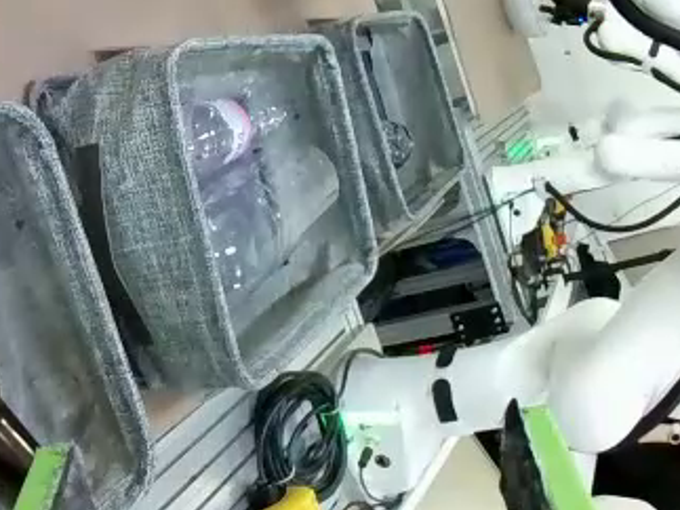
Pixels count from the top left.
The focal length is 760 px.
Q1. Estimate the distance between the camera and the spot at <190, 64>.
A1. Approx. 50.3 cm.

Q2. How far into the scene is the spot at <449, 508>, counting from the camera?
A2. Approx. 110.2 cm.

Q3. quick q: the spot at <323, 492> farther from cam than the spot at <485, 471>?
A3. No.

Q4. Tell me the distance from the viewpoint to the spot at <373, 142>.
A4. Approx. 76.3 cm.

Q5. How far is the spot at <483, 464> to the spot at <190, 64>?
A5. Approx. 94.5 cm.

